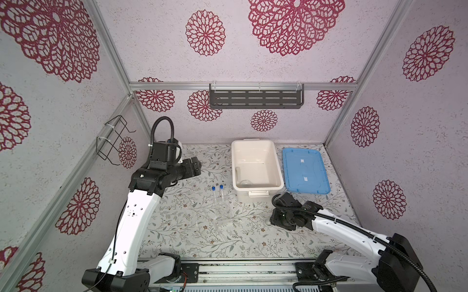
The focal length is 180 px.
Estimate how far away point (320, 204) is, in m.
0.964
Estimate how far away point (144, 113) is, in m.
1.085
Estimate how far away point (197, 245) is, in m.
0.830
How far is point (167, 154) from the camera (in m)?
0.519
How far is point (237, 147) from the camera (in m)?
1.033
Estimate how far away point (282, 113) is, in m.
1.103
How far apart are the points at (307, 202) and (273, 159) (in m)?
0.364
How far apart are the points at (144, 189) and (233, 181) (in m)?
0.459
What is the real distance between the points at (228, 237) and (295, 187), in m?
0.466
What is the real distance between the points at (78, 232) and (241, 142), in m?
0.796
